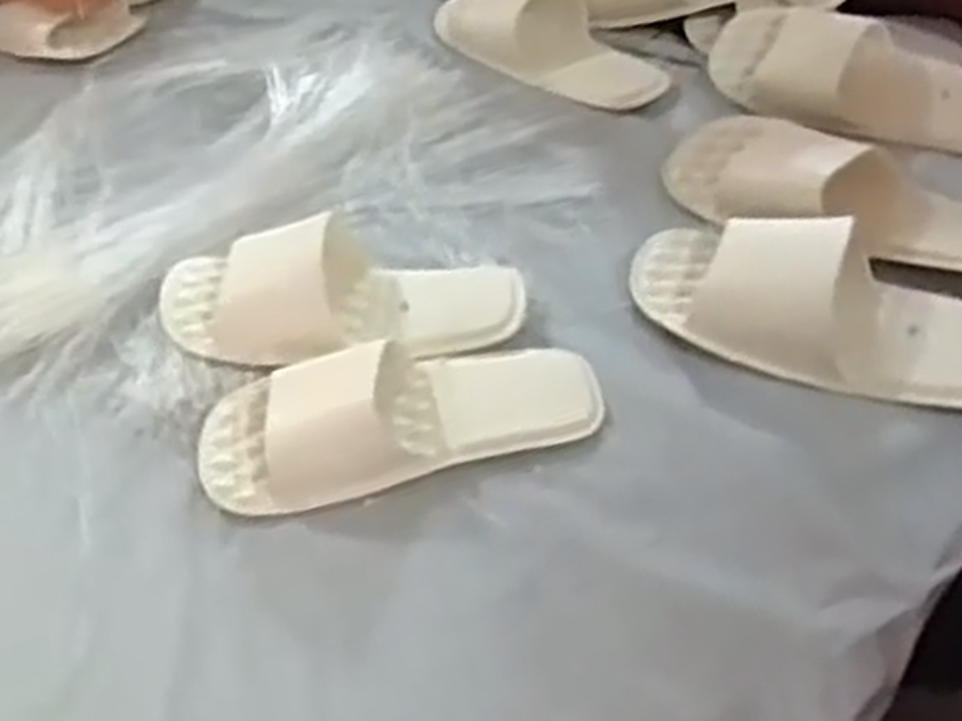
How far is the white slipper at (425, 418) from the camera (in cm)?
74.1
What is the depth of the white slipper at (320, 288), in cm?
80.9
